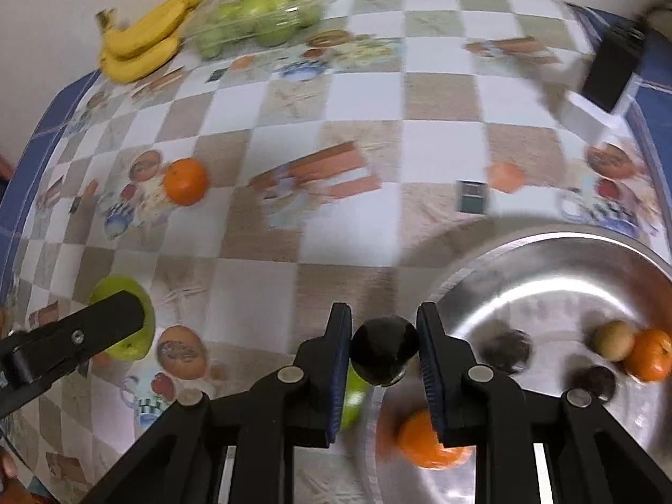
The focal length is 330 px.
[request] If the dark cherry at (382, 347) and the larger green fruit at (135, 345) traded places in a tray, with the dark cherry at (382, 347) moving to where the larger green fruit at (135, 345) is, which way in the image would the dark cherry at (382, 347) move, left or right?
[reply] Left.
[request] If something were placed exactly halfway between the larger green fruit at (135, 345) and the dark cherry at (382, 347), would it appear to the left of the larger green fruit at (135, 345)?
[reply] No.
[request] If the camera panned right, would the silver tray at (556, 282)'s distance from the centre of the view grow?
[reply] No.
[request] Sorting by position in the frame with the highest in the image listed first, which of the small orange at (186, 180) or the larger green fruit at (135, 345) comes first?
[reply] The small orange.
